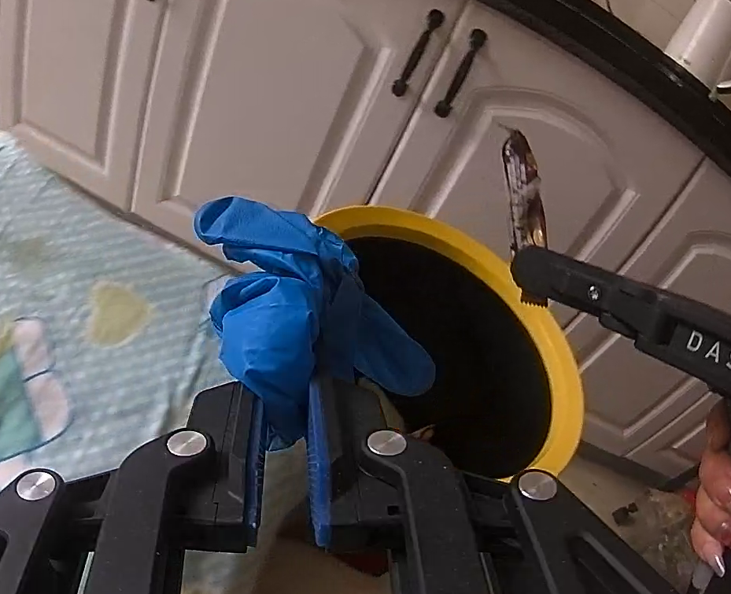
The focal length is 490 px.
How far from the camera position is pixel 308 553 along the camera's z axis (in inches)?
10.66

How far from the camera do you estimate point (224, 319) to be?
10.8 cm

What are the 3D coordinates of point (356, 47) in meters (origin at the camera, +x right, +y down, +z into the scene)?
(-0.003, -0.324, 0.577)

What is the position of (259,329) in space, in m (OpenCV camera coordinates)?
(-0.023, 0.007, 0.103)

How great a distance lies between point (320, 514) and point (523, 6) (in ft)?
1.921

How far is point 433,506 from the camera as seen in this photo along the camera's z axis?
7.1cm

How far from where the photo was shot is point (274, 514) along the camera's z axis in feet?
0.622

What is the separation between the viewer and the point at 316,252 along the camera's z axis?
0.399 feet

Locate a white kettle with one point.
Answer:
[714, 39]

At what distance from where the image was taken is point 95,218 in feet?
0.759

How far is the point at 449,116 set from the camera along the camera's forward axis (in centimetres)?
61.1

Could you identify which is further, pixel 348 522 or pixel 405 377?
pixel 405 377

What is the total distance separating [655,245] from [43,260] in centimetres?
76.3

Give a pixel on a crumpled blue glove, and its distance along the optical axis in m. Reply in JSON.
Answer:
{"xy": [289, 311], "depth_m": 0.107}

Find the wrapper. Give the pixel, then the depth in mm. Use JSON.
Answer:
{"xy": [523, 193], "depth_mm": 198}

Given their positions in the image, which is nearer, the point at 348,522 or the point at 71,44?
the point at 348,522

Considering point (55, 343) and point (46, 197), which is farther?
point (46, 197)

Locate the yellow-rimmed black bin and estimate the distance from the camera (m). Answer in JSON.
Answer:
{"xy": [557, 342], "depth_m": 0.425}

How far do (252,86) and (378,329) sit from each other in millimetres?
613

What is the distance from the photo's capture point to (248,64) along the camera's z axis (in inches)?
24.41

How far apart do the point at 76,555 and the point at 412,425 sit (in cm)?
51.3
